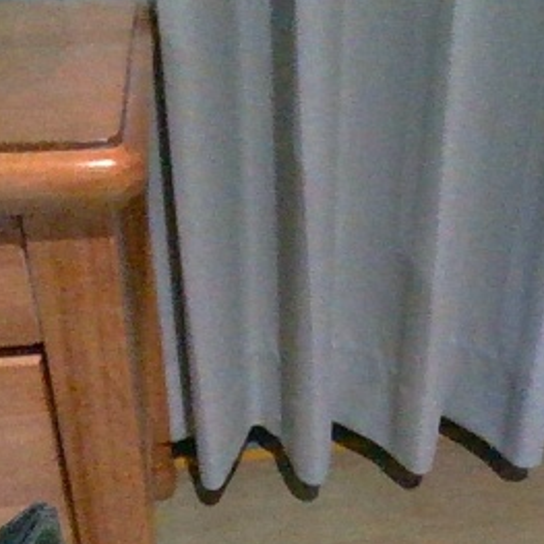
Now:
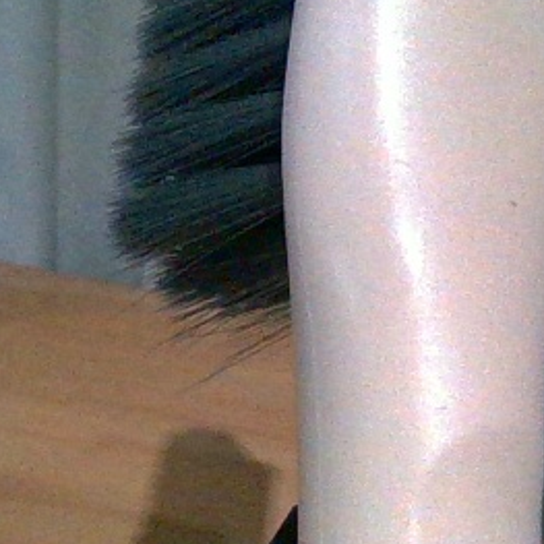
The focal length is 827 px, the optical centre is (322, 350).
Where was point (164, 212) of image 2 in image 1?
moved
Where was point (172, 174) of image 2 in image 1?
moved
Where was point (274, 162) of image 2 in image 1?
moved
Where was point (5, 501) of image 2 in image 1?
out of view
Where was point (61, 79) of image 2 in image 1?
out of view
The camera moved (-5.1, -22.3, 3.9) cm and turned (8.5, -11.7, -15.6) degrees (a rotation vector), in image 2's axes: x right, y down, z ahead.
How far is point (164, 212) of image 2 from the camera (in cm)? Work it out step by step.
Same point in image 1: it moved, so can't triangulate
Depth by eye ≈ 10.1 cm
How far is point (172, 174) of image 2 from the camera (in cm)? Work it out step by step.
Same point in image 1: it moved, so can't triangulate
Depth by eye ≈ 10.1 cm
